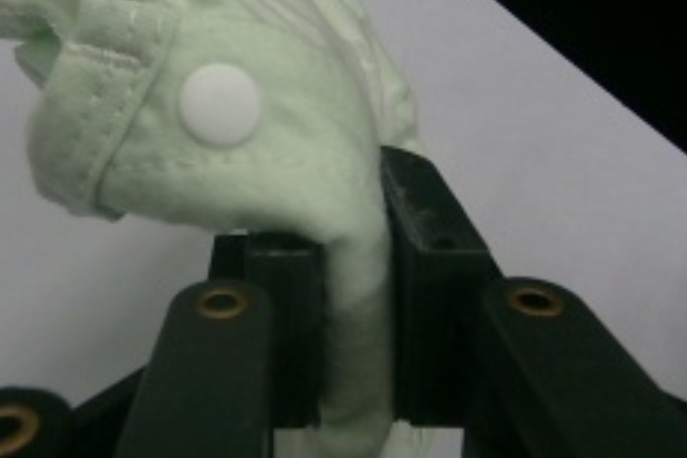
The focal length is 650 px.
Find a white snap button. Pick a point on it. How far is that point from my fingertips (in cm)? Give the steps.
Where the fingertips would meet: at (340, 197), depth ≈ 11.4 cm
White snap button: at (221, 105), depth ≈ 8.0 cm
Forward = object depth - fingertip depth = 8.0 - 11.4 = -3.4 cm
Right of the fingertips ≈ -1.8 cm
Down from the fingertips ≈ -1.4 cm
Straight-line distance = √(forward² + right² + down²) = √((-3.4)² + (-1.8)² + (-1.4)²) = 4.1 cm
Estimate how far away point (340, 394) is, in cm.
8.4
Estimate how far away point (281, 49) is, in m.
0.090
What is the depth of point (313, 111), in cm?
8.9
